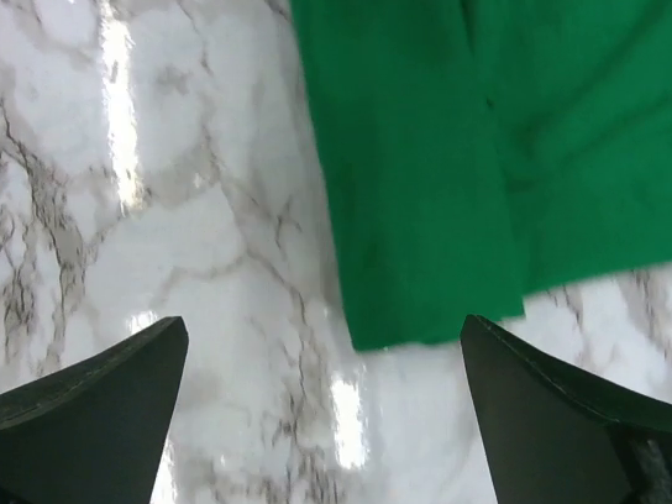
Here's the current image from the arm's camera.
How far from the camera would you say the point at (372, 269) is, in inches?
about 9.1 in

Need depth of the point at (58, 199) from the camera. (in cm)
about 23.7 cm

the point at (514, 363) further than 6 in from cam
no

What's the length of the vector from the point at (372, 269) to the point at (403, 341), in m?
about 0.038 m

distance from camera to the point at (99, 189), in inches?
about 9.4 in

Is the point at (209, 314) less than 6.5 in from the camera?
no

